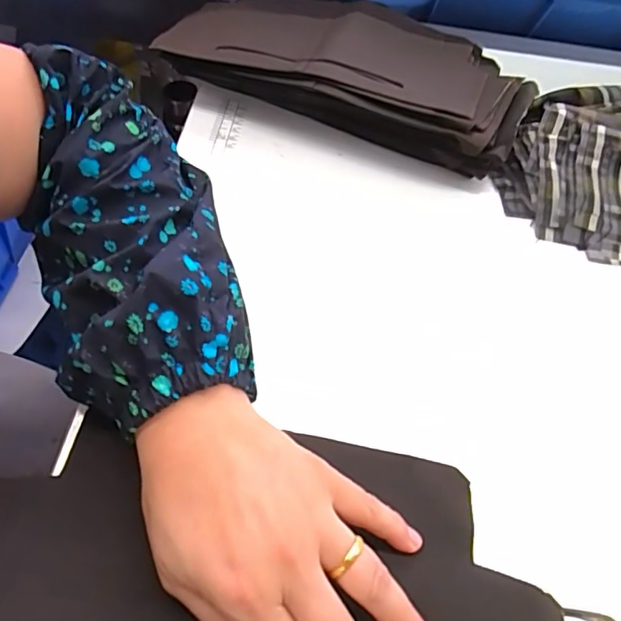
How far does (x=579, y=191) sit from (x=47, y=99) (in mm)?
373

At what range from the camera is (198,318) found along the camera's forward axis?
0.810 feet

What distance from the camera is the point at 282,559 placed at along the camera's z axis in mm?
217

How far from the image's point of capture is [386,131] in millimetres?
402

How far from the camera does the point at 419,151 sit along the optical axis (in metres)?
0.408

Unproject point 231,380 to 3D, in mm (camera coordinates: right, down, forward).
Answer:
(-41, 35, 260)

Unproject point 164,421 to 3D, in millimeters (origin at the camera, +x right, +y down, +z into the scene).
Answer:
(-69, 52, 242)

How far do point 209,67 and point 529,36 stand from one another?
35.6 centimetres

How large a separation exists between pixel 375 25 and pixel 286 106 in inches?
5.00

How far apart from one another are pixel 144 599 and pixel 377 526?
0.372 ft

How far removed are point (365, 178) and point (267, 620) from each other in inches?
12.73

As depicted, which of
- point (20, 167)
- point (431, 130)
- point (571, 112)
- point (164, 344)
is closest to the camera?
point (164, 344)

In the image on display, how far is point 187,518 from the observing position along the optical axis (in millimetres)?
226

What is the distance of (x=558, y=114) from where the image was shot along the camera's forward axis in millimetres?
417

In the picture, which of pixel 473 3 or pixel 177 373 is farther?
pixel 473 3

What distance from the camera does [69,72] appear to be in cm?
27.7

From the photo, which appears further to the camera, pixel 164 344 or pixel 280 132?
pixel 280 132

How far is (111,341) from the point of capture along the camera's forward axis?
0.239m

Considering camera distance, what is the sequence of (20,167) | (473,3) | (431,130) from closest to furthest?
(20,167) → (431,130) → (473,3)

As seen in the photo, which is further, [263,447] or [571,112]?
[571,112]

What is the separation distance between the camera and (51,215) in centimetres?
27.9

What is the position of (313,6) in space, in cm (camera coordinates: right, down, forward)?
(0.2, -29.4, 47.6)

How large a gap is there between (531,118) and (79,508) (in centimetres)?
42.6
